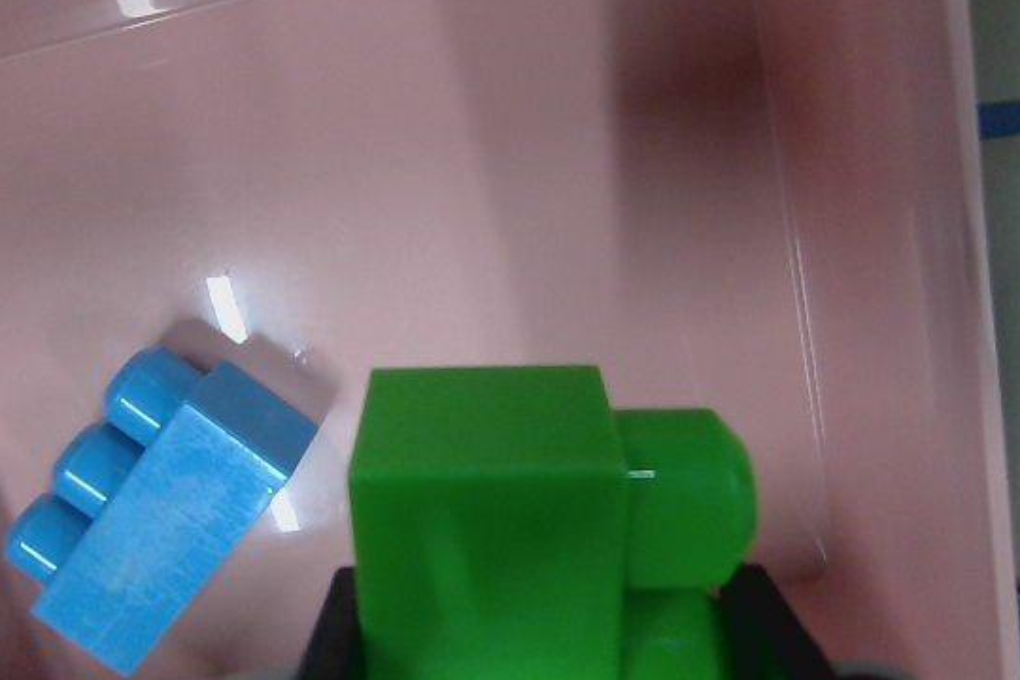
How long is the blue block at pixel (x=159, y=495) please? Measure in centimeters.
About 9.7 cm, I think.
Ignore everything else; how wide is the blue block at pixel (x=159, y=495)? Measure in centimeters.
The blue block at pixel (x=159, y=495): about 5.8 cm.
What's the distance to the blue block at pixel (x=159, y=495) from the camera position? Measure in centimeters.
Its depth is about 25.8 cm.
